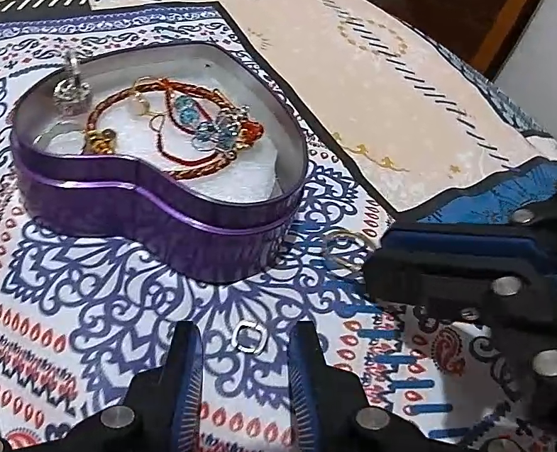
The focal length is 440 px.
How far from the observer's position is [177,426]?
0.078m

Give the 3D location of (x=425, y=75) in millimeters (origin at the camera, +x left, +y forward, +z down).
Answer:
(-105, 284, -106)

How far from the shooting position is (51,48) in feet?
0.640

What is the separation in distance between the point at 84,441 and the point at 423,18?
221.5 centimetres

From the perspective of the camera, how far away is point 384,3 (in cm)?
177.4

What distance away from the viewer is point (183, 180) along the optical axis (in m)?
0.137

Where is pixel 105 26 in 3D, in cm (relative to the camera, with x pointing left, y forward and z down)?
(10.1, 22.5, -11.9)

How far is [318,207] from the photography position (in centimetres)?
17.4

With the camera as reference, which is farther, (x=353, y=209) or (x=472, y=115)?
(x=472, y=115)

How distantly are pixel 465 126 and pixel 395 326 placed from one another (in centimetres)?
16.3

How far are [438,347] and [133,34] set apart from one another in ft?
0.733

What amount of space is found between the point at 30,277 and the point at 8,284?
10 mm

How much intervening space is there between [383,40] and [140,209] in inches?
9.96

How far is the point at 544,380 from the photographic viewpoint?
75 mm

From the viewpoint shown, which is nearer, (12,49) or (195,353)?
(195,353)

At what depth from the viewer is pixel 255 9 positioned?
0.281m

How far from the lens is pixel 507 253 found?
4.53 inches

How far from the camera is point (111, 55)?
0.157 metres

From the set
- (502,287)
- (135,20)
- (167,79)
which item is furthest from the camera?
(135,20)

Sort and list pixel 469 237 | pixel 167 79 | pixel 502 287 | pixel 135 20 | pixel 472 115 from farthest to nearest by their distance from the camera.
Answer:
pixel 472 115
pixel 135 20
pixel 167 79
pixel 469 237
pixel 502 287

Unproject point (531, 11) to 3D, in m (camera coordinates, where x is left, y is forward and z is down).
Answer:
(-0.707, 0.948, -0.584)

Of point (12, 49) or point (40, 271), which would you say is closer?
point (40, 271)

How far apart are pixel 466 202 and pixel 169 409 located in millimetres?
169
